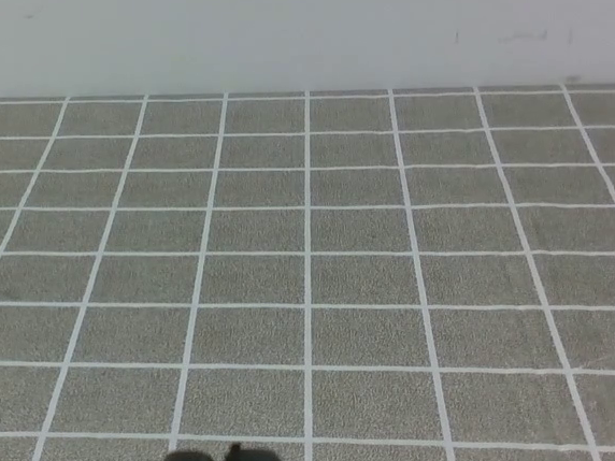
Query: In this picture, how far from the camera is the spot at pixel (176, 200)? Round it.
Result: 0.48 m
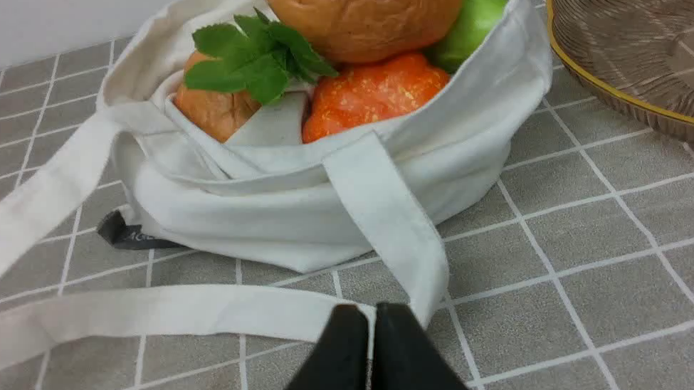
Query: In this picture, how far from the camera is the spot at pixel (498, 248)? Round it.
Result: 0.31 m
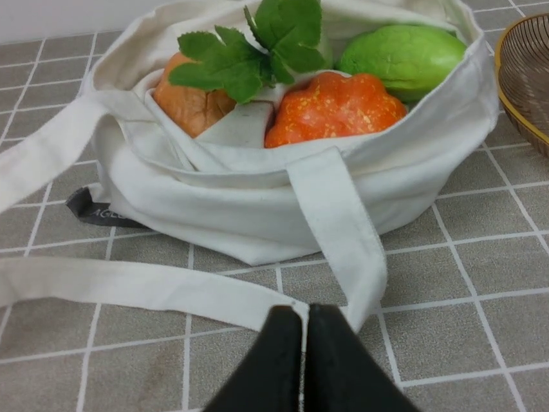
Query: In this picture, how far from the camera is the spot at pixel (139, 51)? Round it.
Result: 0.35 m
